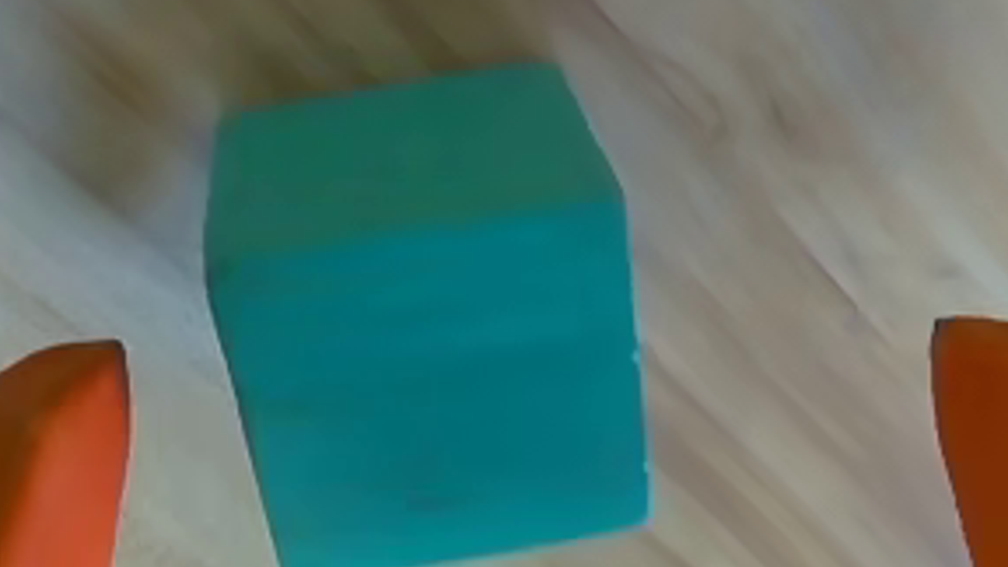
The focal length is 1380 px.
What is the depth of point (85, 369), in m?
0.128
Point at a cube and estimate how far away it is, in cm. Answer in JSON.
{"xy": [425, 320], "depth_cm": 13.2}
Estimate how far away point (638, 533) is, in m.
0.201
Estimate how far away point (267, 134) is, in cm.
15.4
